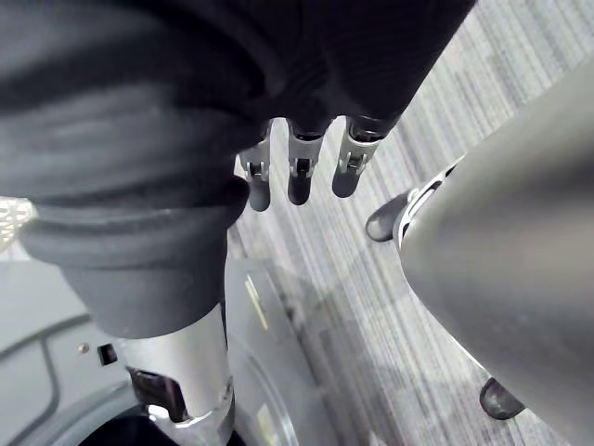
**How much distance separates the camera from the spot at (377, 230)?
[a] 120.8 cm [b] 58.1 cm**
b

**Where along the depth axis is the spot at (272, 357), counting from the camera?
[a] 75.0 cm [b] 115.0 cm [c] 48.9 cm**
c

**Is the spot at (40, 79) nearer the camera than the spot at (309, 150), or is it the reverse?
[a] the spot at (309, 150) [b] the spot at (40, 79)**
b

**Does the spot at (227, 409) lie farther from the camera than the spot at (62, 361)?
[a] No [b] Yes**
a

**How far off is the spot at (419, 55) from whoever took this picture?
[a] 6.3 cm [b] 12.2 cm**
a

